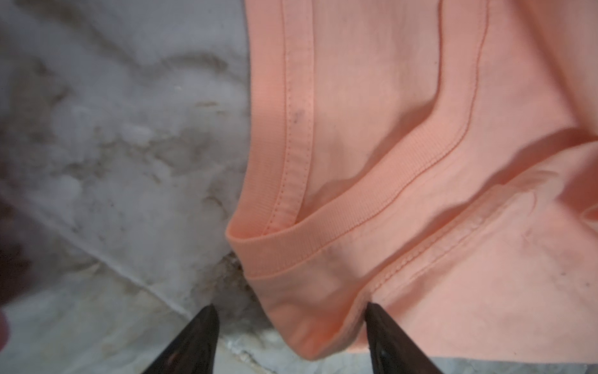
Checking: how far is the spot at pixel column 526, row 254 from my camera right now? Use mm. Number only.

108

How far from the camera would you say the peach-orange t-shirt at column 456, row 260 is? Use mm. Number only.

102

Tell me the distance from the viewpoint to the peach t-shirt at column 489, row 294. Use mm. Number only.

109

